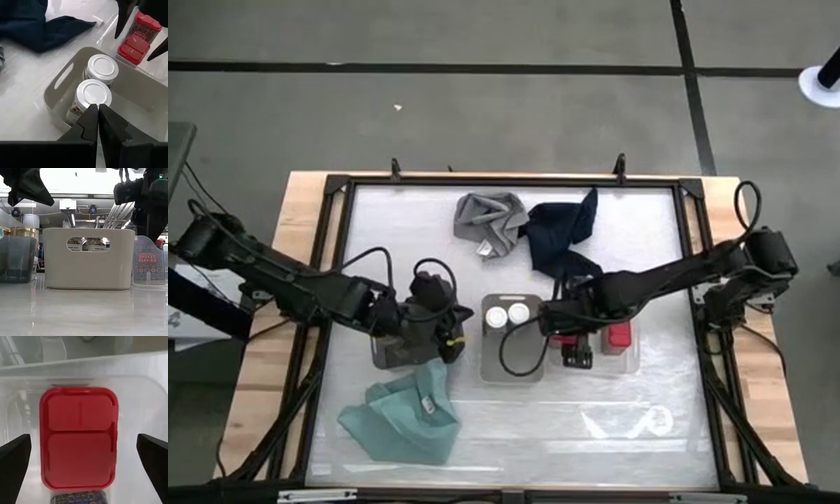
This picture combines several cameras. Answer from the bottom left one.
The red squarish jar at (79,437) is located 1.2 centimeters from the end effector's fingertips.
